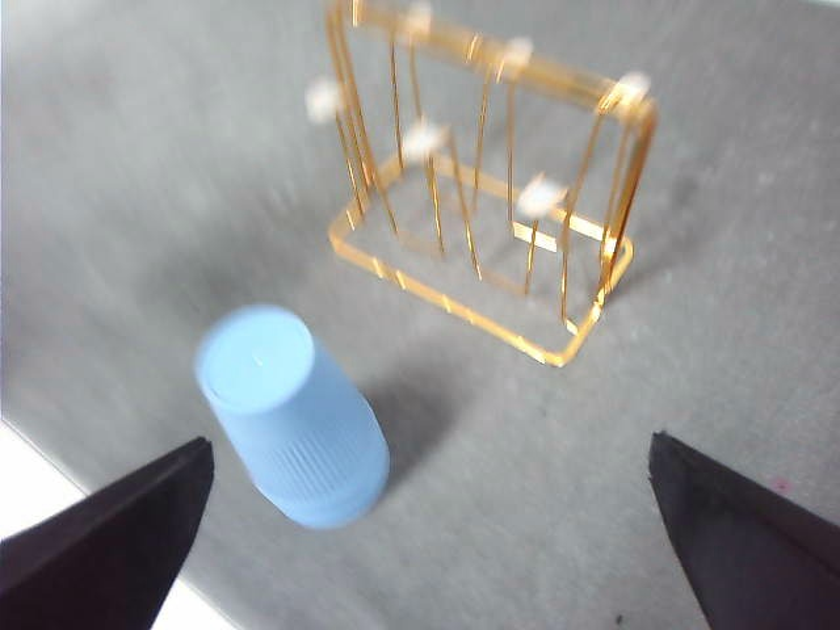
- What lateral offset do the fingertips have to make up to be aligned with the holder seen at (494,184)? Tell me briefly.
- Probably 2.3 inches to the right.
